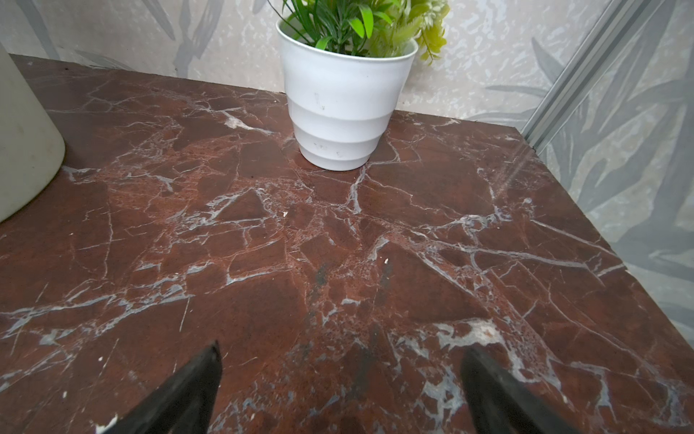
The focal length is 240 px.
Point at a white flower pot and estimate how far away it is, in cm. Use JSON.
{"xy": [343, 91], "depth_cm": 20.0}
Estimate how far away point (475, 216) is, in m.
0.261
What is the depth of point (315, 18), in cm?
19.5
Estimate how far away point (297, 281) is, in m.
0.190
